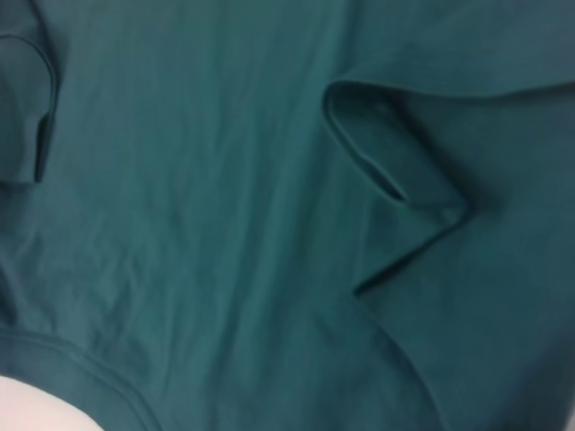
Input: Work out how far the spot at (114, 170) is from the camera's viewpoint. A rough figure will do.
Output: 34 centimeters.
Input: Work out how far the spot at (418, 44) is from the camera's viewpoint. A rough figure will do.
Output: 23 centimeters.
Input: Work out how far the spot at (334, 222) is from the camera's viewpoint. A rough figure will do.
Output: 25 centimeters.
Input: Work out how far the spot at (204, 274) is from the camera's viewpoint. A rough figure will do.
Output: 29 centimeters.
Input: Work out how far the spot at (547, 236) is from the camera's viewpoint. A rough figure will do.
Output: 20 centimeters.
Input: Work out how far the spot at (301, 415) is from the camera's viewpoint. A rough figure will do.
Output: 24 centimeters.
